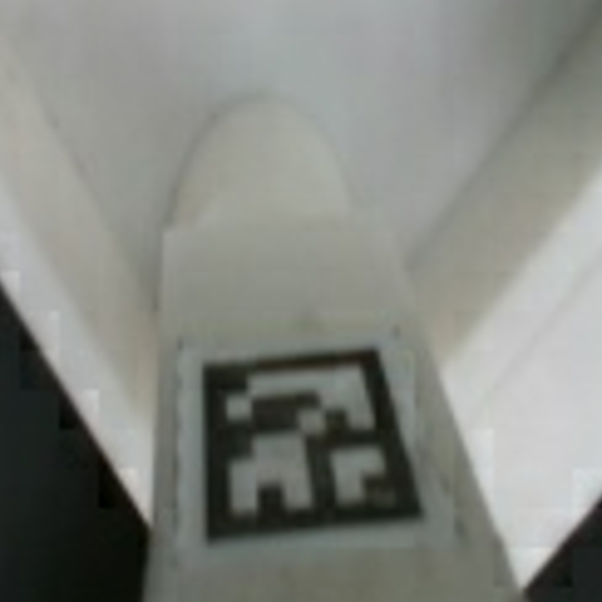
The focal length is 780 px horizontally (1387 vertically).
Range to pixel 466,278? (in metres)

0.133 metres

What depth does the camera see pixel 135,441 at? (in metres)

0.125 metres

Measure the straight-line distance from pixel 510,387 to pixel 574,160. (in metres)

0.023 metres

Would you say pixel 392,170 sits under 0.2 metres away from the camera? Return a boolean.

true

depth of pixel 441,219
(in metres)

0.148 metres

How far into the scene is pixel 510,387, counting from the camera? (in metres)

0.127 metres

